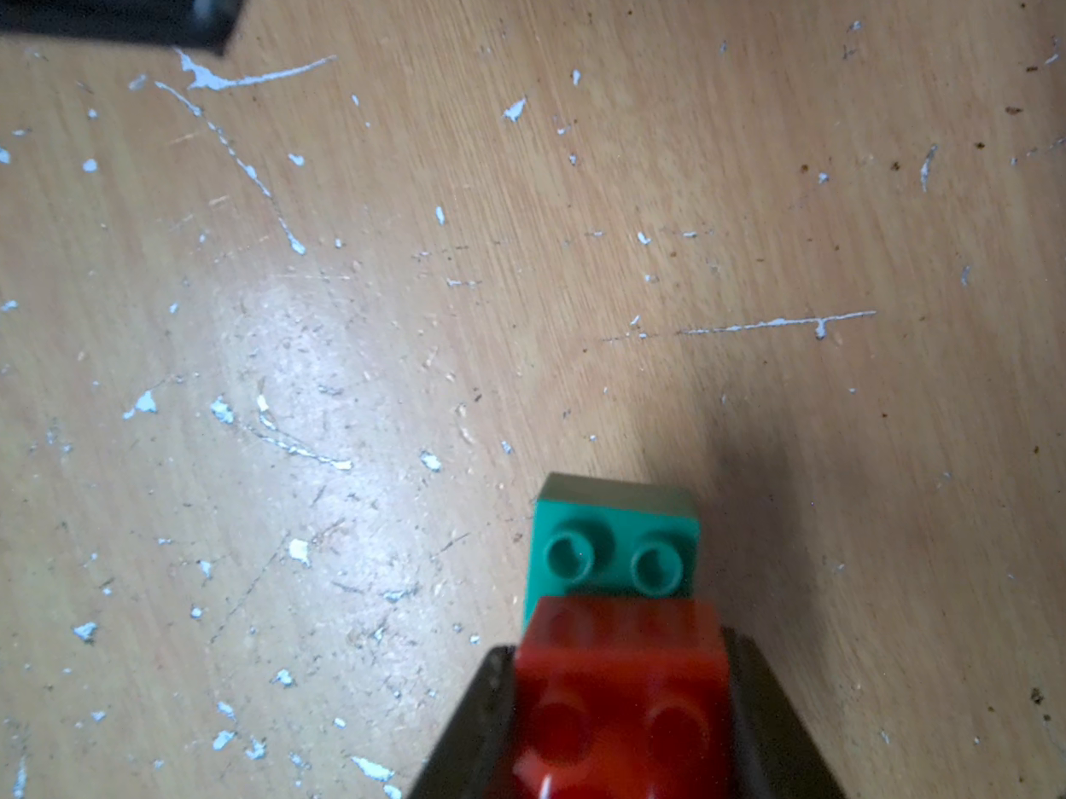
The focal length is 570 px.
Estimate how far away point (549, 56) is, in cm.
17.4
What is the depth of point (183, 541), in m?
0.19
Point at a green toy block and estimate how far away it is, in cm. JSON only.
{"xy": [617, 533], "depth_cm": 10.4}
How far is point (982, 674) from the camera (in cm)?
18.0
